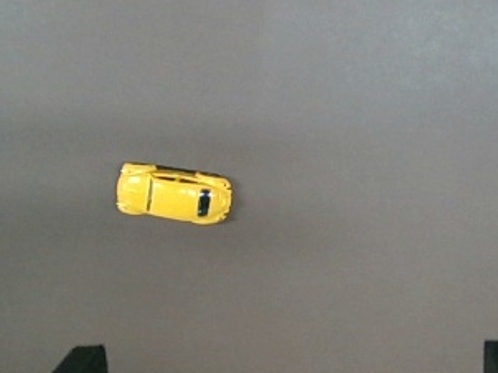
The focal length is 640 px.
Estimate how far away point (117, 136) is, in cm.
60.6
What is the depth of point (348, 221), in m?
0.61
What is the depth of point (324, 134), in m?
0.60
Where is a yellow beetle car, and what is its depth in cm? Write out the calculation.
Pixel: (183, 195)
Edge pixels: (117, 186), (231, 202)
Span in pixels = sqrt((231 - 117)^2 + (202 - 186)^2) = 115 px
Real span ≈ 10.3 cm
Depth = focal length * real span / span in pixels = 640 * 10.3 / 115 = 57.3 cm
